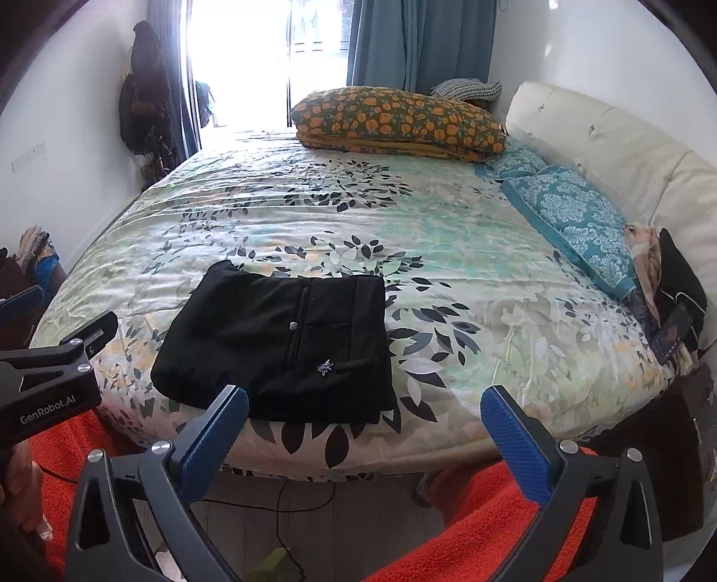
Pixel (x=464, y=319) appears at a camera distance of 43.8 cm.
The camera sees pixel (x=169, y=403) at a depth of 28.8 cm.
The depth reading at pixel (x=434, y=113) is 92.3 cm.
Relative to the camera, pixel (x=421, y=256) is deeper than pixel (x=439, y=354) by 17.7 cm.
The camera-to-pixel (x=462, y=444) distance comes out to 31.0 cm.
